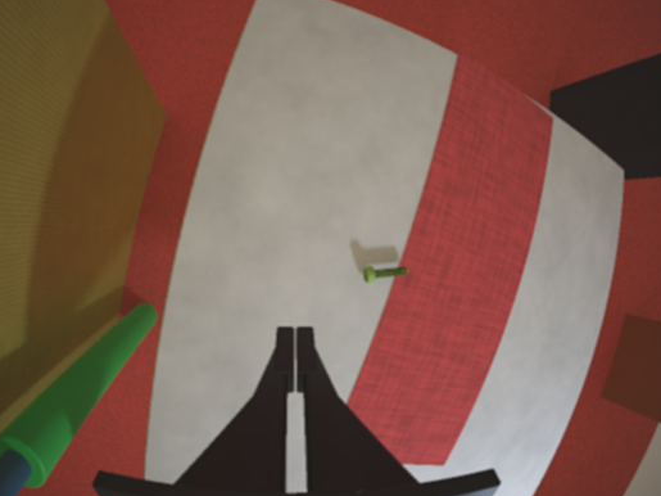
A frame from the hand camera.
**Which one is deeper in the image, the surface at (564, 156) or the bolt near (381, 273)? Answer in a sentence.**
Comparing the bolt near (381, 273) with the surface at (564, 156), the object at greater depth is the surface at (564, 156).

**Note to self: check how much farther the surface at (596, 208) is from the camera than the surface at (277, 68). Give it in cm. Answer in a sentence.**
In this image, the surface at (596, 208) is behind the surface at (277, 68) by roughly 16.3 cm.

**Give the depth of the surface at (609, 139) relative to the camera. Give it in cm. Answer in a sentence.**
The distance between the lens and the surface at (609, 139) is 117.0 cm.

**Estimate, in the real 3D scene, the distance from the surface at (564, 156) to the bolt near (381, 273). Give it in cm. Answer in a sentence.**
As the crow flies, the surface at (564, 156) to the bolt near (381, 273) is 39.3 cm.

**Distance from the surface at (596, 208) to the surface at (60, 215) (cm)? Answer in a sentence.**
The direct distance between the surface at (60, 215) and the surface at (596, 208) works out to 99.0 cm.

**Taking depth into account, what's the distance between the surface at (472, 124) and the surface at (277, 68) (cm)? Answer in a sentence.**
distance from the surface at (472, 124) to the surface at (277, 68) is roughly 26.5 cm

